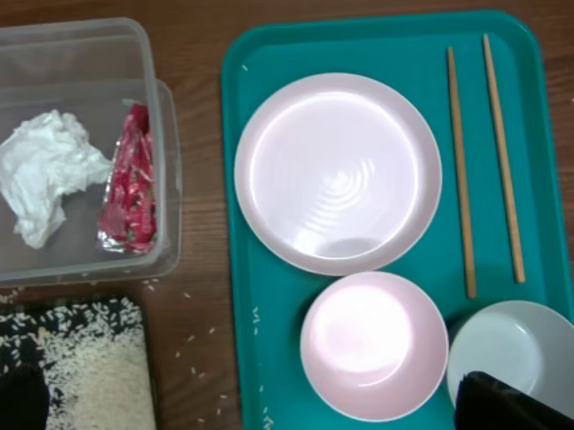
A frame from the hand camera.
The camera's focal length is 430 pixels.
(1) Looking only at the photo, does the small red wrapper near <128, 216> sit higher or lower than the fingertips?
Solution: higher
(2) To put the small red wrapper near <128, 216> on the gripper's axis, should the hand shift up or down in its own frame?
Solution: down
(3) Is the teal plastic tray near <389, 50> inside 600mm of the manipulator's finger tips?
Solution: yep
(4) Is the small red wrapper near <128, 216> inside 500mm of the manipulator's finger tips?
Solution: yep
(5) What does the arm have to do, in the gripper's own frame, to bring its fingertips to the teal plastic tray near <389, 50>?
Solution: 131mm right, then 54mm up, then 382mm forward
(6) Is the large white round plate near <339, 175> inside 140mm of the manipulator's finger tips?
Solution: nope
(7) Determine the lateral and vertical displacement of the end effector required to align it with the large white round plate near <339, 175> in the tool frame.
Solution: 79mm right, then 52mm down
